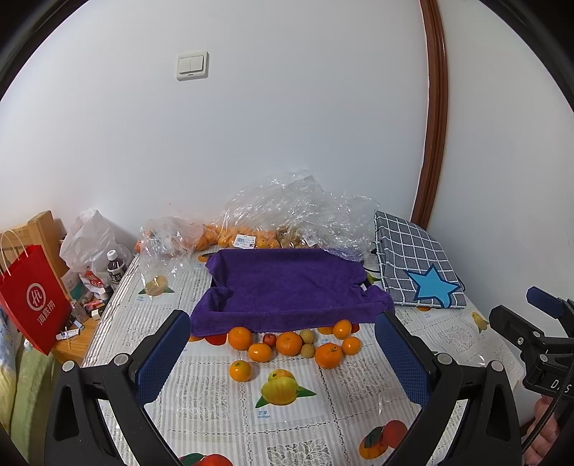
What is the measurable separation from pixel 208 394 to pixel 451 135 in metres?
0.960

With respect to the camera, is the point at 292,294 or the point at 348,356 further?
the point at 292,294

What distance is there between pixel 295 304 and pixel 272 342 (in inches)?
4.25

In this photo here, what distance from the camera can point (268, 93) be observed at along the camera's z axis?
50.1 cm

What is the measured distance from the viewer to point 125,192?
0.562m

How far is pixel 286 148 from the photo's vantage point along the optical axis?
0.594 meters

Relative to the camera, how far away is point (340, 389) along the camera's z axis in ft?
0.900

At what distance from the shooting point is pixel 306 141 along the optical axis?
590 mm

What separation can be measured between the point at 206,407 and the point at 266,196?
20.89 inches

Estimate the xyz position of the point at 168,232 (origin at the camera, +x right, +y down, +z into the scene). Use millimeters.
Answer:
(-294, -40, 505)

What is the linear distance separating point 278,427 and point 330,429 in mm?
71

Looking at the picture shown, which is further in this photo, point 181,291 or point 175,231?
point 175,231

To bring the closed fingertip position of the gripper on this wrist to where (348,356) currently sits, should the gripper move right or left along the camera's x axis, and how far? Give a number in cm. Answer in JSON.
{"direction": "right", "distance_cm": 10.8}

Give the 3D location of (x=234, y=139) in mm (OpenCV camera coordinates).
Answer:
(-140, -307, 556)

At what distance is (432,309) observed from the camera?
0.417 m

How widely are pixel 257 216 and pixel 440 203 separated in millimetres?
655

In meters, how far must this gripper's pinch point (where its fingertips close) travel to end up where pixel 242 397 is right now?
0.225

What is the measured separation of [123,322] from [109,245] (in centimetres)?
30.0

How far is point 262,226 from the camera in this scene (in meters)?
0.617

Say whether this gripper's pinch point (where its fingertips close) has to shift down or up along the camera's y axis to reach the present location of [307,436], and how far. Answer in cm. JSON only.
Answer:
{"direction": "down", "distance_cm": 21.1}

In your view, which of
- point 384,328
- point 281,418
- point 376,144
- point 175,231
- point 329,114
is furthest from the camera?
point 376,144

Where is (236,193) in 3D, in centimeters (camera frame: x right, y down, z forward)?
(-14.1, -16.6, 63.8)

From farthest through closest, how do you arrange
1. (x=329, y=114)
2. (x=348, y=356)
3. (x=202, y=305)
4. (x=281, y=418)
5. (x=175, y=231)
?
(x=329, y=114), (x=175, y=231), (x=202, y=305), (x=348, y=356), (x=281, y=418)

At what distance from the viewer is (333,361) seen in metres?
0.296

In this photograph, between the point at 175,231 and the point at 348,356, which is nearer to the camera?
the point at 348,356

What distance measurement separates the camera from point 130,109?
0.436m

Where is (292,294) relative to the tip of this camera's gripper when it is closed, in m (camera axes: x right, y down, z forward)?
(0.019, 0.060, 0.321)
